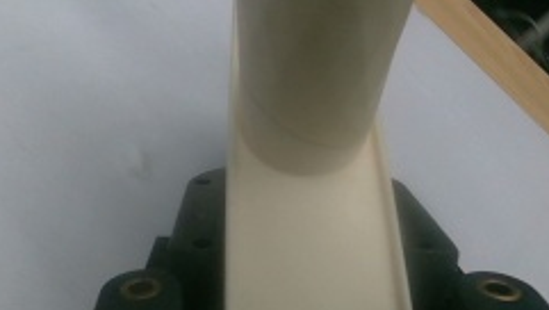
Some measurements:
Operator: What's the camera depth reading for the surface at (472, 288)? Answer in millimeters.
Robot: Approximately 72 millimetres.
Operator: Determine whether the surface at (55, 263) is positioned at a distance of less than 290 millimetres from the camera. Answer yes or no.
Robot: Yes.
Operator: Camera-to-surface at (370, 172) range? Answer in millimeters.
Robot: Approximately 92 millimetres.
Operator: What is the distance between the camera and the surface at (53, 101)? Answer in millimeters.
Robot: Approximately 169 millimetres.
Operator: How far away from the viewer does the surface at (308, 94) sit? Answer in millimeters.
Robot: Approximately 82 millimetres.
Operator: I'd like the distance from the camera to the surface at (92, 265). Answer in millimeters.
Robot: Approximately 142 millimetres.
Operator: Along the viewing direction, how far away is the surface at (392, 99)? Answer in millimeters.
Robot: Approximately 244 millimetres.
